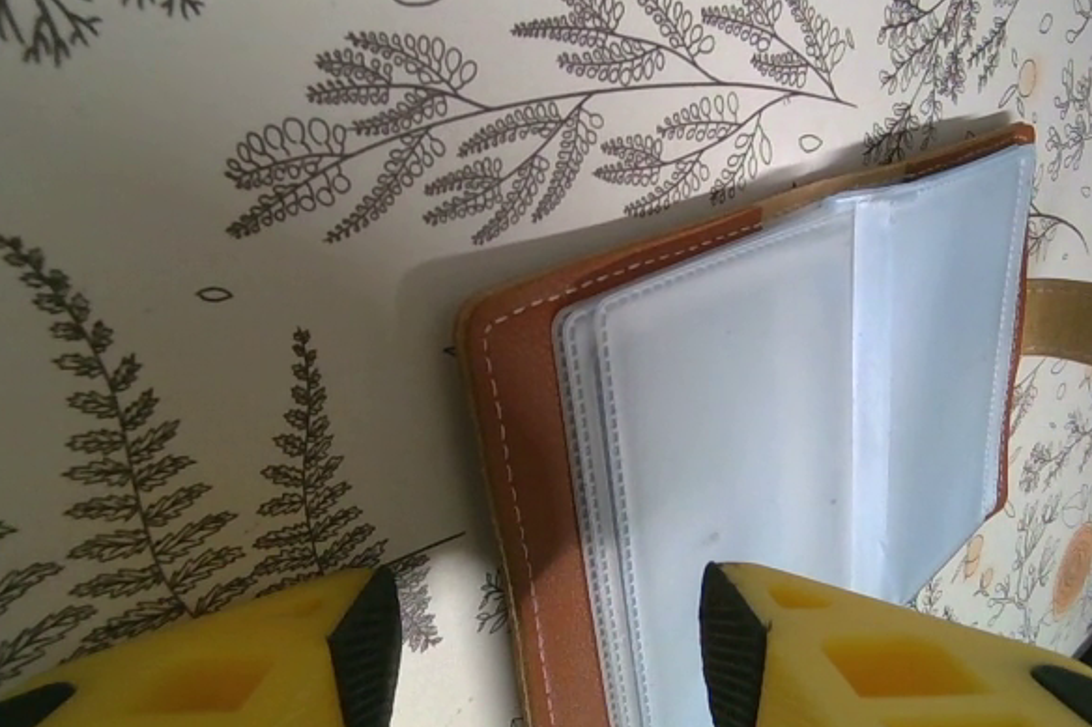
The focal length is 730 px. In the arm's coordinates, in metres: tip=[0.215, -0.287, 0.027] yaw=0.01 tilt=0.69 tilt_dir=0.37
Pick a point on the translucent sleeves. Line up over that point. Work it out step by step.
Translucent sleeves: at (773, 387)
Going straight down, the gripper lands at: (525, 578)
Gap right in the picture ≈ 0.049 m
Gap up in the picture ≈ 0.018 m
Picture right, in the arm's axes = (cos(yaw), sin(yaw)) = (cos(0.01), sin(0.01)) = (1.000, 0.010)
Picture up, in the arm's axes = (-sin(yaw), cos(yaw)) = (-0.010, 1.000)
Move = gap right × picture right + gap up × picture up = 0.049 × (1.000, 0.010) + 0.018 × (-0.010, 1.000) = (0.049, 0.018) m
New position = tip + move = (0.215, -0.287) + (0.049, 0.018) = (0.264, -0.269) m
Distance to move = √(0.049² + 0.018²) = 0.052 m
Lined up already (within 0.02 m)? 0.052 ≥ 0.02, so no
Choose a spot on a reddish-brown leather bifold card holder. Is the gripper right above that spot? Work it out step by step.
Reddish-brown leather bifold card holder: at (515, 443)
Going straight down, the gripper lands at: (525, 578)
Gap right in the picture ≈ -0.002 m
Gap up in the picture ≈ 0.020 m
Picture right, in the arm's axes = (cos(yaw), sin(yaw)) = (cos(0.01), sin(0.01)) = (1.000, 0.010)
Picture up, in the arm's axes = (-sin(yaw), cos(yaw)) = (-0.010, 1.000)
Move = gap right × picture right + gap up × picture up = -0.002 × (1.000, 0.010) + 0.020 × (-0.010, 1.000) = (-0.002, 0.020) m
New position = tip + move = (0.215, -0.287) + (-0.002, 0.020) = (0.213, -0.267) m
Distance to move = √((-0.002)² + 0.020²) = 0.02010 m
Lined up (within 0.02 m)? 0.02010 ≥ 0.02, so no
